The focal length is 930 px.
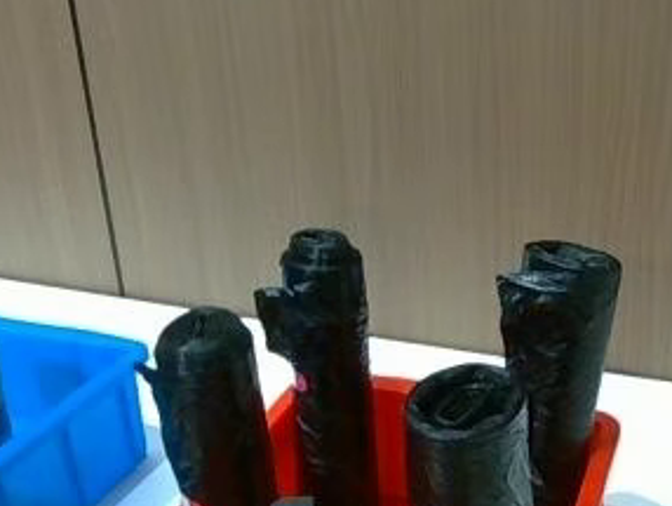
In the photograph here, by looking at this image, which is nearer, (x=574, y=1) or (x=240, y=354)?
(x=240, y=354)

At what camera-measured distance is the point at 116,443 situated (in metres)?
0.556

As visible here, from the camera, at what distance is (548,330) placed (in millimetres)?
405

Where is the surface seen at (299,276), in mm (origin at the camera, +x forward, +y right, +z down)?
(452, -16, 11)

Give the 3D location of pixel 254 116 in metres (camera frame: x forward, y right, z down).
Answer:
(0.679, -0.056, -0.098)

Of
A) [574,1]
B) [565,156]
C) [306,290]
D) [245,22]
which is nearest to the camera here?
[306,290]

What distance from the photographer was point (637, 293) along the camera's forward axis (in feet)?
1.956

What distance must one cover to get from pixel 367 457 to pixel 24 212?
445 millimetres

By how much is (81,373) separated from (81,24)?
0.901 ft

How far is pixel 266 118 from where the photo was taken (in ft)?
2.212

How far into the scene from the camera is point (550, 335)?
0.406 metres

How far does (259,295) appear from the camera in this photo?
45.4 cm

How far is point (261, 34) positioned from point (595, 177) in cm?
25.0

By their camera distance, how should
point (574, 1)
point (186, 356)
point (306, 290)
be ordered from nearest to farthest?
point (186, 356), point (306, 290), point (574, 1)

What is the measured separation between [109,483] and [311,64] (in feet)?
0.968

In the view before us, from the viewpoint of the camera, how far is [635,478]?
0.519m

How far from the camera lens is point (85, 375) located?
1.924 feet

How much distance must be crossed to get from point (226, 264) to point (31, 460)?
27.3 centimetres

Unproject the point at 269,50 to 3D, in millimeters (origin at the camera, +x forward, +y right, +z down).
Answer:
(653, -45, -140)

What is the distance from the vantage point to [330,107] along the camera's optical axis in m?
0.648

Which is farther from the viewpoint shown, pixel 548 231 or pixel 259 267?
pixel 259 267

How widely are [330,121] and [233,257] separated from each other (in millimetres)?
146

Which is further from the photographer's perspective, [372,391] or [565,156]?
[565,156]
